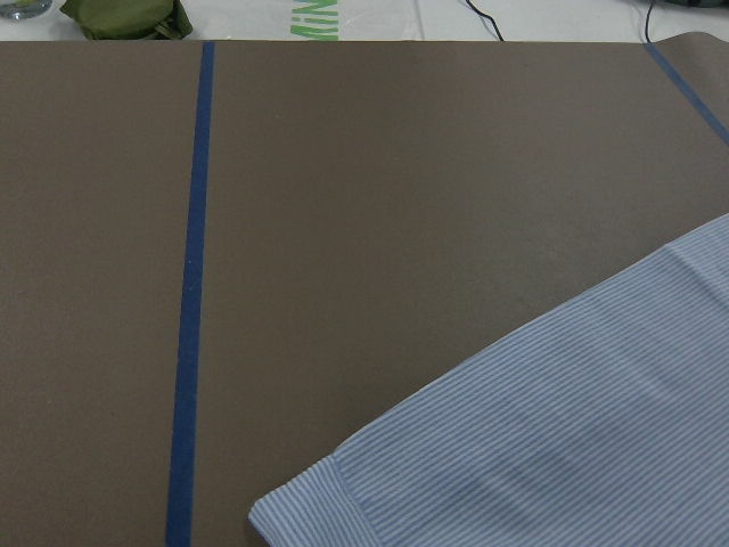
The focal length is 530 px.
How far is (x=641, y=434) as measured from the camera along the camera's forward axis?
25.4 cm

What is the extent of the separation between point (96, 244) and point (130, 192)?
4.4 centimetres

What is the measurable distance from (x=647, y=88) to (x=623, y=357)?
0.924 feet

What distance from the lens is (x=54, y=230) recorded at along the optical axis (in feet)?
0.990

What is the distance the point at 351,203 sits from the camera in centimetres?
33.5

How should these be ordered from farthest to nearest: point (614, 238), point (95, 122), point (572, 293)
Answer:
point (95, 122) > point (614, 238) > point (572, 293)

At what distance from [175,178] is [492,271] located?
0.205 m

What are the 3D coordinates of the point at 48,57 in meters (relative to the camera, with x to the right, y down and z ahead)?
(-0.243, -0.168, 0.404)

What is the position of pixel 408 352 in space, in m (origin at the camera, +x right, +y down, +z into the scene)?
(0.022, 0.039, 0.272)

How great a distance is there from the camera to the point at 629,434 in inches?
9.99

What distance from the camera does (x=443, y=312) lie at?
0.949ft

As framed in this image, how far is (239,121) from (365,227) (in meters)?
0.130

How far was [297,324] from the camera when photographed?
10.91 inches

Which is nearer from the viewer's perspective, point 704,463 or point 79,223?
point 704,463

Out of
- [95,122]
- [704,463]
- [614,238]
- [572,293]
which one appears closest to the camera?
[704,463]

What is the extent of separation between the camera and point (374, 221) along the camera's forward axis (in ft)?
1.072

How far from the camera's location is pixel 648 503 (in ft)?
0.770

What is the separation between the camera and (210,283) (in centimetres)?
28.8

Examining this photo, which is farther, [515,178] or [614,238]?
[515,178]

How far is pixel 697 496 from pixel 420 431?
128 millimetres

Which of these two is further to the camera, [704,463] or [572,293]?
[572,293]

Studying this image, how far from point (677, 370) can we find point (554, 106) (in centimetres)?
23.3

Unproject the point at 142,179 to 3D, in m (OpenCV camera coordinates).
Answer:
(-0.139, -0.061, 0.332)
